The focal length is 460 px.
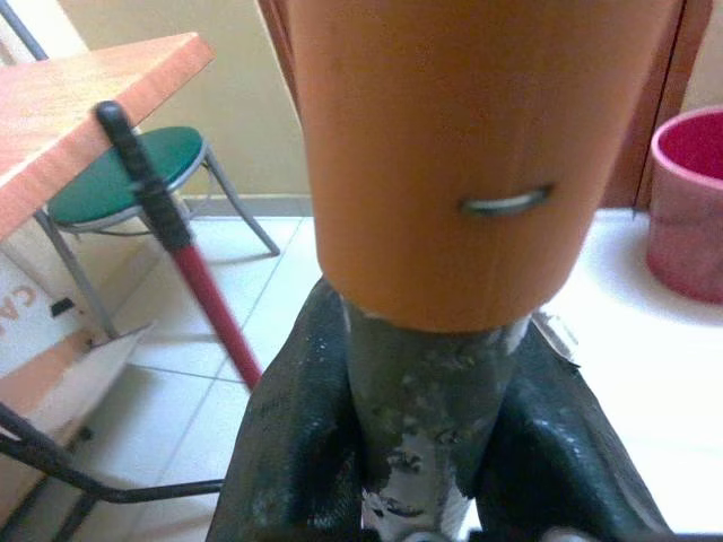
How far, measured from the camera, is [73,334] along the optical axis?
1.181 metres

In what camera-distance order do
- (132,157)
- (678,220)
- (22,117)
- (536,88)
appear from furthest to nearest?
1. (678,220)
2. (22,117)
3. (132,157)
4. (536,88)

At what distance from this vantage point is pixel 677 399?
0.792 metres

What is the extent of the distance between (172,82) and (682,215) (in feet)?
2.799

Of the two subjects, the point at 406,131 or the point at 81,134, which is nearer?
the point at 406,131

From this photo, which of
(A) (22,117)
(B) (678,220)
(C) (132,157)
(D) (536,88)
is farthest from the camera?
(B) (678,220)

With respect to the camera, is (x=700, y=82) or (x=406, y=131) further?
(x=700, y=82)

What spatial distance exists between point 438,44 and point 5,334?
128.8cm

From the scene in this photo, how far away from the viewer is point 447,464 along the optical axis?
0.062 metres

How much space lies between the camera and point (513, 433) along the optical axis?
6.1cm

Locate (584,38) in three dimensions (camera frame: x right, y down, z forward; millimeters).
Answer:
(20, -21, 41)

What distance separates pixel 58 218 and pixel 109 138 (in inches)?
32.31

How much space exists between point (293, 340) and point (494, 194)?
39mm

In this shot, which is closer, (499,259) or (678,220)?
(499,259)

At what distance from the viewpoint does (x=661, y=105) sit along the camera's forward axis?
94.5 cm

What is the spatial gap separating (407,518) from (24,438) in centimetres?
79.4

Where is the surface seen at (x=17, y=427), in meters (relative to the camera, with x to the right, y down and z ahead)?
(-0.479, 0.217, 0.627)

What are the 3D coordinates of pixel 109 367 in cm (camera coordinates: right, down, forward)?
(-52.7, 20.1, 93.5)

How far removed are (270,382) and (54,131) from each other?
11.53 inches

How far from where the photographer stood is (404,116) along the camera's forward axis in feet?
0.151

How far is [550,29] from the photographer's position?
4.1 centimetres

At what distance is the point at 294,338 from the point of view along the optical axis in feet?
0.234

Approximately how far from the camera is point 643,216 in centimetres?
109.1
